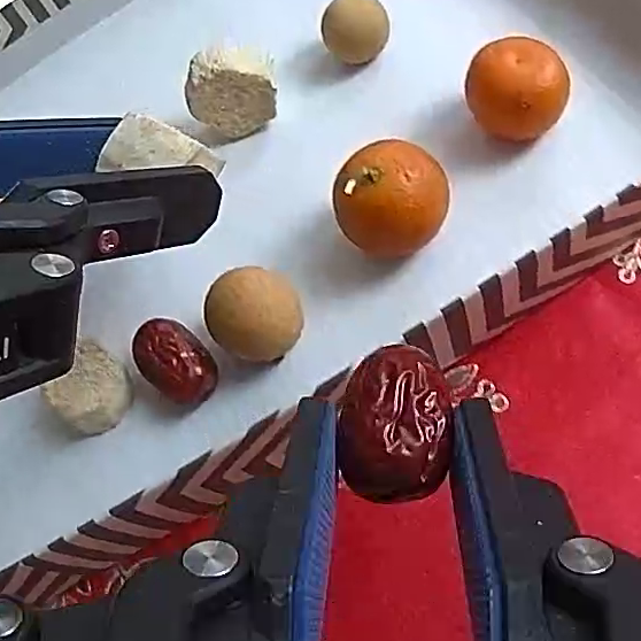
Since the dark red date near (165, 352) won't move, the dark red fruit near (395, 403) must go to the left in the image to meet it.
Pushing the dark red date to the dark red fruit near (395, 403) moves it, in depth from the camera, closer
